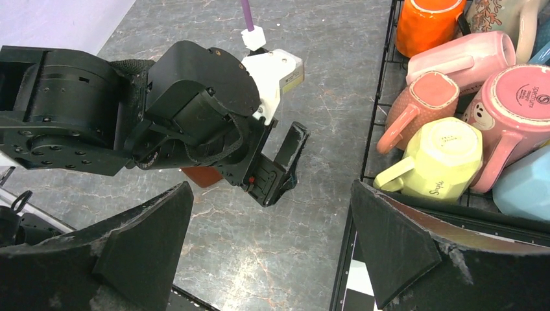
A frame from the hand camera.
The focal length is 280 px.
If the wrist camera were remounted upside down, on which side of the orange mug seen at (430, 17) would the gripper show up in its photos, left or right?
right
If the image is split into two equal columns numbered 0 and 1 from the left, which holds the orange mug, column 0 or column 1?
column 1
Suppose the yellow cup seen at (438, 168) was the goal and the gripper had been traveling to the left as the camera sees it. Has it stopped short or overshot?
overshot
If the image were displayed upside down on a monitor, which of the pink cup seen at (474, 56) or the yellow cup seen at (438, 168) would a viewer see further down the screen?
the pink cup
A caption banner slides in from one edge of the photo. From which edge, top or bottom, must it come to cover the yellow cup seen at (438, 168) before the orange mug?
bottom
